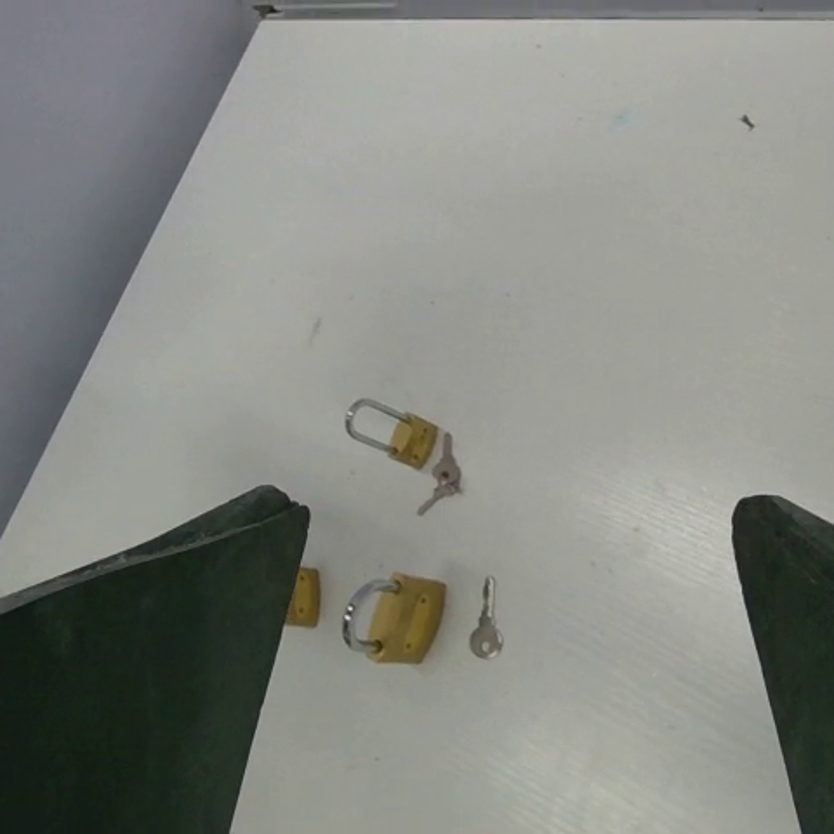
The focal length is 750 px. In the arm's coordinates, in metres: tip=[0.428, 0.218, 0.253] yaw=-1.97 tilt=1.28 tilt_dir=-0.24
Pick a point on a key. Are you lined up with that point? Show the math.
Key: pixel (485, 642)
Going straight down, the gripper lands at: (766, 618)
Offset right in the image: about -0.153 m
Offset up in the image: about -0.006 m
Image right, in the arm's axes = (cos(yaw), sin(yaw)) = (cos(-1.97), sin(-1.97)) = (-0.389, -0.921)
Image up, in the arm's axes = (-sin(yaw), cos(yaw)) = (0.921, -0.389)
Move = offset right * image right + offset up * image up = -0.153 * (-0.389, -0.921) + (-0.006) * (0.921, -0.389) = (0.054, 0.143) m
Goal = tip + move = (0.428, 0.218) + (0.054, 0.143) = (0.482, 0.361) m
Distance to move = sqrt(0.054^2 + 0.143^2) = 0.153 m
Lined up (within 0.02 m)? 0.153 >= 0.02, so no
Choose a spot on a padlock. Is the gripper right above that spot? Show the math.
Padlock: pixel (412, 598)
Going straight down, the gripper lands at: (766, 618)
Offset right in the image: about -0.181 m
Offset up in the image: about 0.016 m
Image right, in the arm's axes = (cos(yaw), sin(yaw)) = (cos(-1.97), sin(-1.97)) = (-0.389, -0.921)
Image up, in the arm's axes = (-sin(yaw), cos(yaw)) = (0.921, -0.389)
Move = offset right * image right + offset up * image up = -0.181 * (-0.389, -0.921) + 0.016 * (0.921, -0.389) = (0.085, 0.160) m
Goal = tip + move = (0.428, 0.218) + (0.085, 0.160) = (0.513, 0.378) m
Distance to move = sqrt(0.085^2 + 0.160^2) = 0.181 m
Lined up (within 0.02 m)? 0.181 >= 0.02, so no
